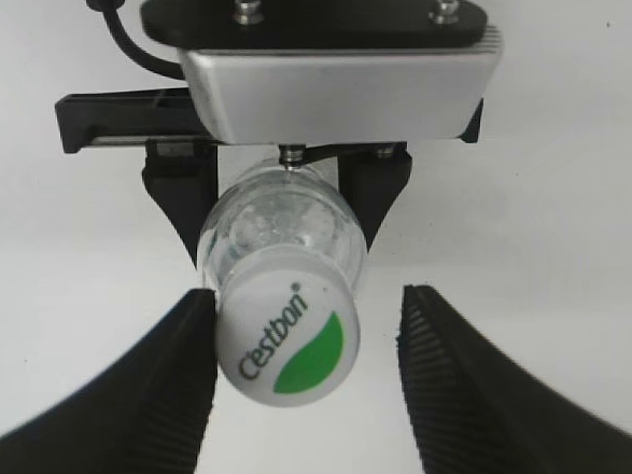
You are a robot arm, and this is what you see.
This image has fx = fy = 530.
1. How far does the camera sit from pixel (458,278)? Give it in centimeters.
The depth is 30.1 centimeters.
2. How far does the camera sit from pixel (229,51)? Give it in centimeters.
The depth is 11.5 centimeters.
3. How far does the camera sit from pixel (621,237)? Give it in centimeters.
The depth is 30.2 centimeters.
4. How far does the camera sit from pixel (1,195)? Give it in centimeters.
The depth is 27.1 centimeters.
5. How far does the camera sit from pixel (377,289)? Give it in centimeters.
The depth is 29.8 centimeters.
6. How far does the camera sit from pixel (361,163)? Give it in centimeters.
The depth is 20.6 centimeters.
